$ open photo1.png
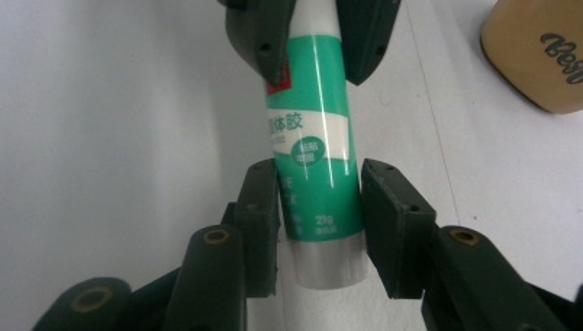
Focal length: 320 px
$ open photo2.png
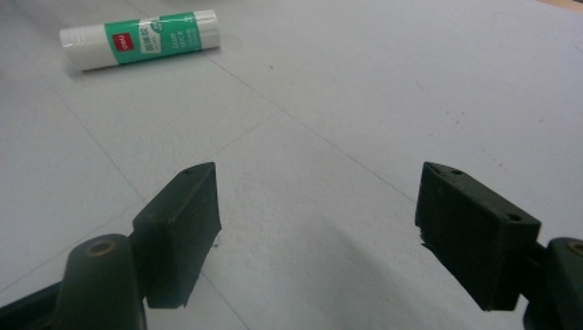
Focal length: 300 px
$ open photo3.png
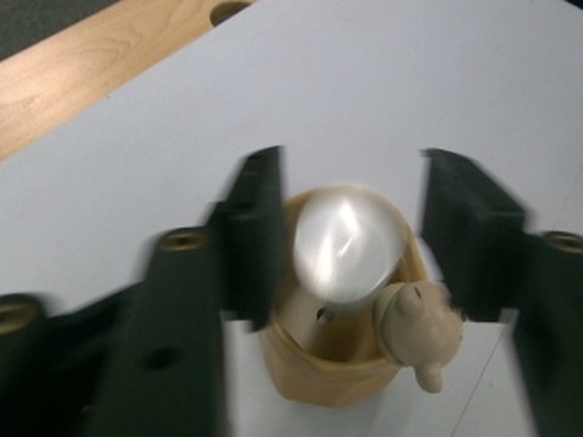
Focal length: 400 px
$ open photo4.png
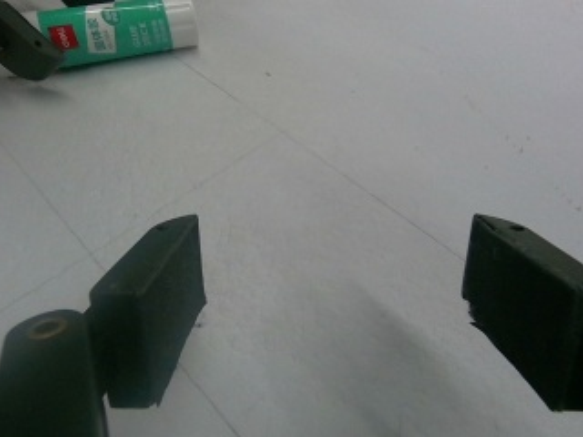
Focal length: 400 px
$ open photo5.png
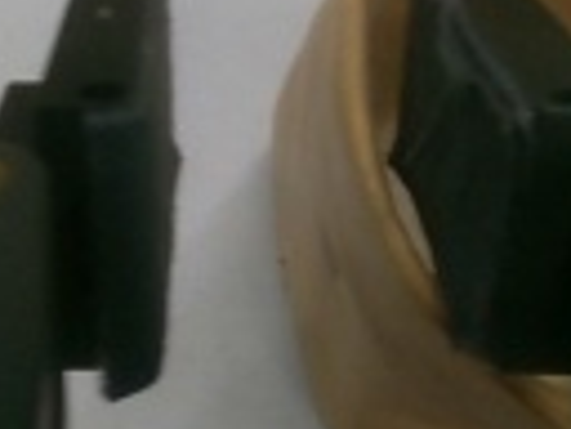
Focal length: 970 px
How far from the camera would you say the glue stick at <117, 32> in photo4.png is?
About 192 mm.

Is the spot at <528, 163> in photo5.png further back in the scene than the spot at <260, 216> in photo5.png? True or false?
False.

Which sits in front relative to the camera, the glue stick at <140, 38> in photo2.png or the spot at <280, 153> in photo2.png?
The spot at <280, 153> in photo2.png.

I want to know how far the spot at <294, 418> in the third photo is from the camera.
About 196 mm.

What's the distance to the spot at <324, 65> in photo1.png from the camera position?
About 85 mm.

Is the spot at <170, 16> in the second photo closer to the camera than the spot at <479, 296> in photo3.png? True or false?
False.

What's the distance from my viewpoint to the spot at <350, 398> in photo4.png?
About 115 mm.

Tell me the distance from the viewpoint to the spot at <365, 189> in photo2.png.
About 153 mm.

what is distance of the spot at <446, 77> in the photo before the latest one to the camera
About 210 mm.

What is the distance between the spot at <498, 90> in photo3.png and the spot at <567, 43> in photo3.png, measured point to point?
About 122 mm.

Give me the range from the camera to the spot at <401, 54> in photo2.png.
About 228 mm.

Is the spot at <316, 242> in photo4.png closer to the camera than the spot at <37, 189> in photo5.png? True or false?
False.

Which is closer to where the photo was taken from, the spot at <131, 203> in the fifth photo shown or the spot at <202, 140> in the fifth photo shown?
The spot at <131, 203> in the fifth photo shown.

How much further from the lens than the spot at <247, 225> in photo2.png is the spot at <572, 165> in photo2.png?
About 31 mm.

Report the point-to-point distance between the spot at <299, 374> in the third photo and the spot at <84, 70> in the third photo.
About 300 mm.

